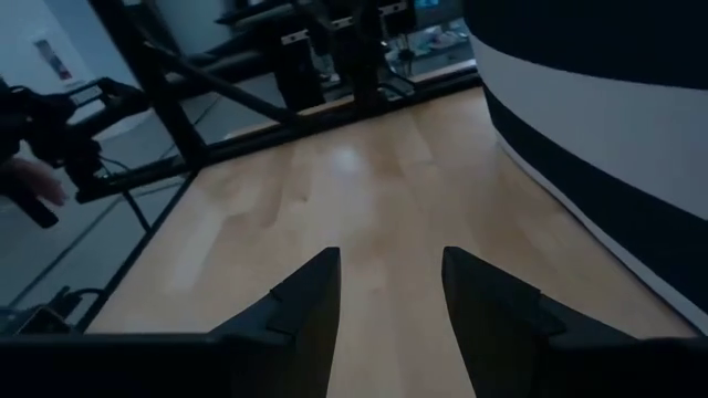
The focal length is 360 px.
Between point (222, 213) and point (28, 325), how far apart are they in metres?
0.25

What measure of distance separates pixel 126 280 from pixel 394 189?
14.22 inches

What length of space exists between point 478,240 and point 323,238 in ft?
0.55

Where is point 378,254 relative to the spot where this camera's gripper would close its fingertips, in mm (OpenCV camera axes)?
(10, 35, 248)

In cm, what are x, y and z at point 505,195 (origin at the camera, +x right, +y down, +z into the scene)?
(15.6, -0.6, 38.1)

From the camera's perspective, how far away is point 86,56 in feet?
13.71

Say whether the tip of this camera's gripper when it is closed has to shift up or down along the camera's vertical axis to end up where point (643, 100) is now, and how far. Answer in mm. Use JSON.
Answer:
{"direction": "up", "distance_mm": 68}

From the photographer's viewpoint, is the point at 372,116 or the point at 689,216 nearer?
the point at 689,216

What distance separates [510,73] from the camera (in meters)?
0.30

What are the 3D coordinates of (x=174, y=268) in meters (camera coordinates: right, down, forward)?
(-0.230, 0.084, 0.444)

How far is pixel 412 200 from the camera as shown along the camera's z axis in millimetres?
420

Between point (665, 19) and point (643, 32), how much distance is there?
0.01m

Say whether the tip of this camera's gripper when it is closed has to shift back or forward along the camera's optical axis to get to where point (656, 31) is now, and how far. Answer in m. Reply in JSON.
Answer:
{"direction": "forward", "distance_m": 0.041}

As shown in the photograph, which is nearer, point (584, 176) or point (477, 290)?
point (477, 290)

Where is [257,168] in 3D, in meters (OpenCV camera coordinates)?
(-0.182, -0.059, 0.641)

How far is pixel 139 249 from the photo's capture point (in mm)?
507

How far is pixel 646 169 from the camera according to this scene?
0.633 feet

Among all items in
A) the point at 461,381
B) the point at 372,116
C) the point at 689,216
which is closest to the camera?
the point at 689,216

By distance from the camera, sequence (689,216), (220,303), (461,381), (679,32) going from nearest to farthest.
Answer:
(679,32) < (689,216) < (461,381) < (220,303)

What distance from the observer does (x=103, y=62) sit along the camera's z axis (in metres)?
4.25

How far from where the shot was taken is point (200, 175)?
702 millimetres

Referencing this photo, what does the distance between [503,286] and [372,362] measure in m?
0.21

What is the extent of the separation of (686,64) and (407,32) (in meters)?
0.39

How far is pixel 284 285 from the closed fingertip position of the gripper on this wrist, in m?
0.04

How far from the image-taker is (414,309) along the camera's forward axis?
0.29 m

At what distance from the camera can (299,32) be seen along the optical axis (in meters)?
0.48

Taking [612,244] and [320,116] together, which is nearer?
[612,244]
